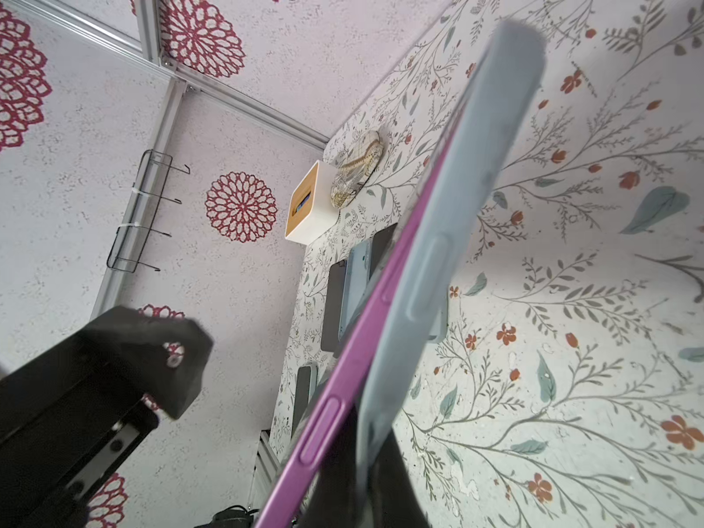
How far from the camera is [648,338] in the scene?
0.160m

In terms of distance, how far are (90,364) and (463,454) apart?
10.46 inches

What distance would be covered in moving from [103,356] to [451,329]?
10.22 inches

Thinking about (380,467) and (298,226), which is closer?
(380,467)

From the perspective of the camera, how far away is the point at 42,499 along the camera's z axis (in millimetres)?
138

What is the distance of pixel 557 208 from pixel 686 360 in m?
0.114

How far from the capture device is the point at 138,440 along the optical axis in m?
0.176

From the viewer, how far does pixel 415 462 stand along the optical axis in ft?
0.954

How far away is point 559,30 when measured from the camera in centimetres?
25.1

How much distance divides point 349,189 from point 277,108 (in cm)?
40.0

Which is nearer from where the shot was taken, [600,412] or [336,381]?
[336,381]

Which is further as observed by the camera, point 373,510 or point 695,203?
point 695,203

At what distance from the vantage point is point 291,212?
2.382 feet

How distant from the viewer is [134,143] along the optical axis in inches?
26.02

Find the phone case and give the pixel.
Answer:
(461, 205)

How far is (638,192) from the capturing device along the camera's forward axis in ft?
0.583

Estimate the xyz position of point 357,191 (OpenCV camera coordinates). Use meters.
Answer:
(0.013, -0.126, 0.543)

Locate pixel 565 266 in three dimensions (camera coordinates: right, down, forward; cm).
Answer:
(15.5, 0.2, 20.6)
